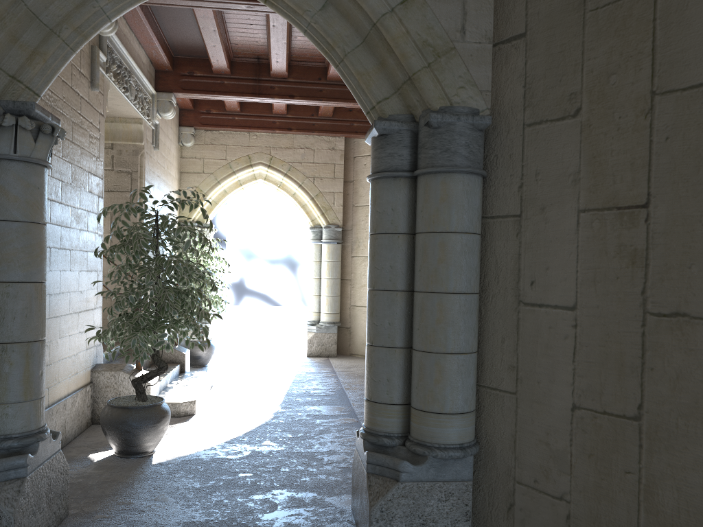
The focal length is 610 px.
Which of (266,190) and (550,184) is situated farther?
(266,190)

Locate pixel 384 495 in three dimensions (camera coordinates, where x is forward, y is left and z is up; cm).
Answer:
(233, -12, -78)

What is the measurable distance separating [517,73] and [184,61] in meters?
4.83

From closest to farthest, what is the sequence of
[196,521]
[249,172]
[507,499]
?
[507,499], [196,521], [249,172]

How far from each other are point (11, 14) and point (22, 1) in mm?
60

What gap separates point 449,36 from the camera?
2.32 metres

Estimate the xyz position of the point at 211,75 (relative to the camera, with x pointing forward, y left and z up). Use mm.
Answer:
(6286, 1444, 2241)

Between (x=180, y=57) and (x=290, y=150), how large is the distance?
207cm

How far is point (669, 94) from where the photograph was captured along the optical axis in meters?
1.85

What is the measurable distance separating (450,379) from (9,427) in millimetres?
1696

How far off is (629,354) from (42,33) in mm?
2403

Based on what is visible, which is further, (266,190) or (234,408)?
(266,190)

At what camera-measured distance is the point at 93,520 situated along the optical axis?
2.69m

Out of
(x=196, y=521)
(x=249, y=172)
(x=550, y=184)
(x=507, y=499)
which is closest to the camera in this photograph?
(x=550, y=184)

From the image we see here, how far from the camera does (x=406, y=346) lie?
2.48 m

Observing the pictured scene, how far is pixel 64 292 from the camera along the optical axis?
3.76 metres

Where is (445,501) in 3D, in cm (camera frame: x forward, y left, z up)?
(235, -36, -81)

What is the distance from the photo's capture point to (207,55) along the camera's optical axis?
20.4ft

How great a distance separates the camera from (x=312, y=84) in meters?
6.40

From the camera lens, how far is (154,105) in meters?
6.07

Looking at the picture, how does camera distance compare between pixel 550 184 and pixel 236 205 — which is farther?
pixel 236 205

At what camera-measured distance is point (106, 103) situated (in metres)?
4.55

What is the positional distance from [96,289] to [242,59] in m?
3.13
